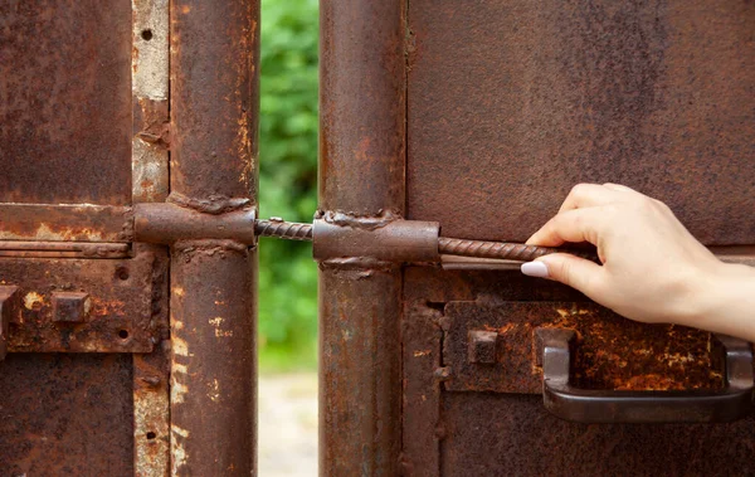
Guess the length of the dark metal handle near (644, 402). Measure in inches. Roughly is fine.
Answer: 6 in
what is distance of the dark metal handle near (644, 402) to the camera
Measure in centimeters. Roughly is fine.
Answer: 91 cm
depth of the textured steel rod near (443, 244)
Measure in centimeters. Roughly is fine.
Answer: 96 cm
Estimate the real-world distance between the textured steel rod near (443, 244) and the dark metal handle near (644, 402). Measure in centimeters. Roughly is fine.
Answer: 19 cm
